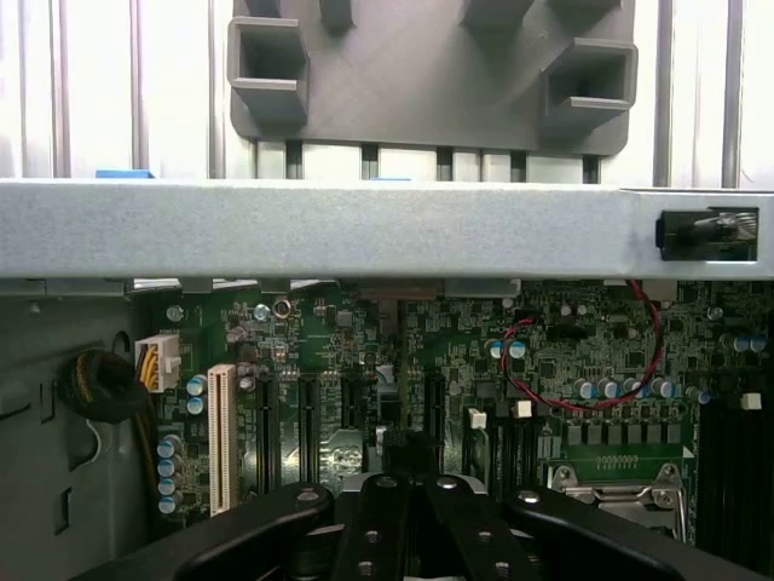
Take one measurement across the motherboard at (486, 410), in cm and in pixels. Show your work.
Real size ≈ 27.4 cm
Edges: (156, 407), (701, 412)
Size in pixels = √((701 − 156)² + (412 − 407)²) = 545 px
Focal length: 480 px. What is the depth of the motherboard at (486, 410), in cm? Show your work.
Depth = focal length × real size ÷ size in pixels = 480 × 27.4 ÷ 545 = 24.1 cm
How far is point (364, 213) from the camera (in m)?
0.082
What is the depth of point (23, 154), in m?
0.243
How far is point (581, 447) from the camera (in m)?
0.240
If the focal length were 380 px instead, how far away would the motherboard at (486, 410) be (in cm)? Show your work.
Depth = focal length × real size ÷ size in pixels = 380 × 27.4 ÷ 545 = 19.1 cm
